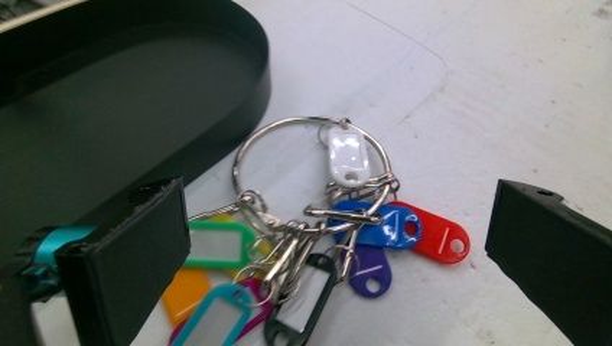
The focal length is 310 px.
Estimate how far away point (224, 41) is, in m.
0.24
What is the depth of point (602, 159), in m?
0.20
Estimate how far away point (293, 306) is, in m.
0.14
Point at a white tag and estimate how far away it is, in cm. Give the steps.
Position in the image: (350, 162)
Edge pixels: (330, 157), (367, 154)
Apparent span = sqrt((367 - 330)**2 + (157 - 154)**2) = 37 px
True span ~ 2.1 cm
Distance = focal length * true span / apparent span = 310 * 2.1 / 37 = 17.6 cm
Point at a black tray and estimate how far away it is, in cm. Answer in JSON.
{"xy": [134, 75], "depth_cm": 22.2}
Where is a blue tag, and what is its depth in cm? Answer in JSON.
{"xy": [396, 234], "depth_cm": 15.7}
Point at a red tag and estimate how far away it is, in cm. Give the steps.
Position in the image: (442, 244)
Edge pixels: (418, 253), (434, 214)
Apparent span = sqrt((434 - 418)**2 + (253 - 214)**2) = 42 px
True span ~ 2.2 cm
Distance = focal length * true span / apparent span = 310 * 2.2 / 42 = 16.2 cm
